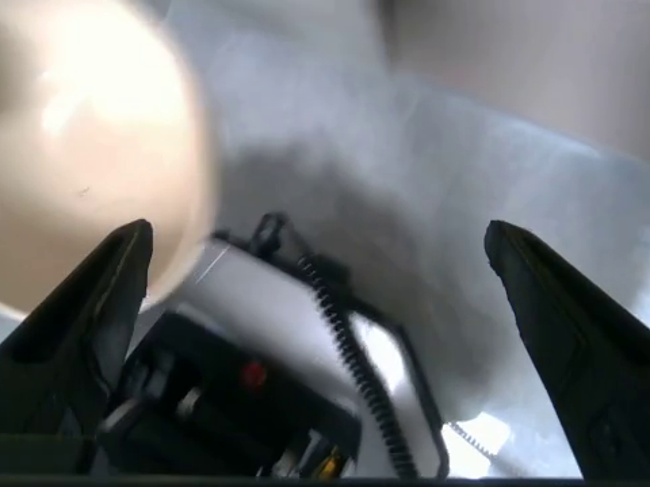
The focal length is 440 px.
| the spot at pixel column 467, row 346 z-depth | 68.6 cm. |
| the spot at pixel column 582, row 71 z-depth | 50.6 cm. |
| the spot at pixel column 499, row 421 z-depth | 68.8 cm. |
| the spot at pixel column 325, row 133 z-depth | 71.3 cm. |
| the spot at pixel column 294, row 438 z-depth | 50.8 cm. |
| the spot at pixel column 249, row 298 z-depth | 50.5 cm. |
